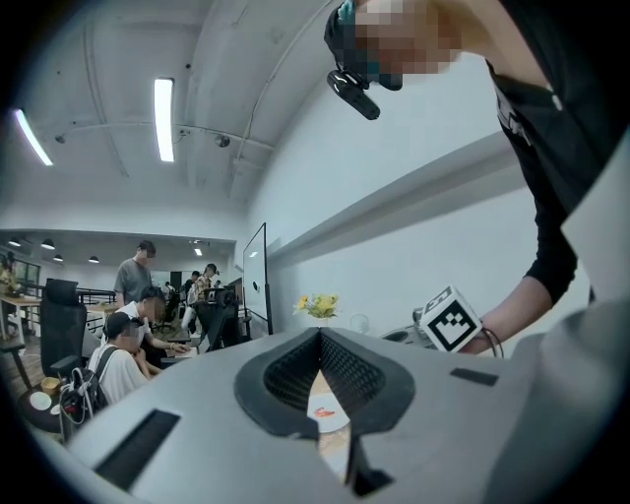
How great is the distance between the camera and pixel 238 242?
9.410ft

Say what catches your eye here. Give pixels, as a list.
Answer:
- plate (333, 420)

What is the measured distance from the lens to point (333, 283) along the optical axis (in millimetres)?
1044

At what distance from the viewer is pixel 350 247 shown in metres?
0.928

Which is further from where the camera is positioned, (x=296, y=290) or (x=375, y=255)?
(x=296, y=290)

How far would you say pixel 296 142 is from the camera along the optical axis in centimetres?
129.5

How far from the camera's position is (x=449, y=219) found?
493 millimetres

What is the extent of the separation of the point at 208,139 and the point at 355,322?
2800 mm

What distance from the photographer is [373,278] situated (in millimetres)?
791

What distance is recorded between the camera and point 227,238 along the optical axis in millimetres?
2745

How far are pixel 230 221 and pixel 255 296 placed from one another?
2.076m

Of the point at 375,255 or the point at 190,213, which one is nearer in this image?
the point at 375,255

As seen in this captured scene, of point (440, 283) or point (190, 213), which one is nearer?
point (440, 283)

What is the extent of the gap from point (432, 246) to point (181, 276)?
6.152 metres

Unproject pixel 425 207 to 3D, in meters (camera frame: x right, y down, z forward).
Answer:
(0.500, -0.214, 0.574)

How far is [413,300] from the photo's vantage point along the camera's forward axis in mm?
608

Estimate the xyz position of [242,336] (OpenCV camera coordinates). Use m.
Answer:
(-0.926, 1.036, 1.619)

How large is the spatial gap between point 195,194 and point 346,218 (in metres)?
3.268
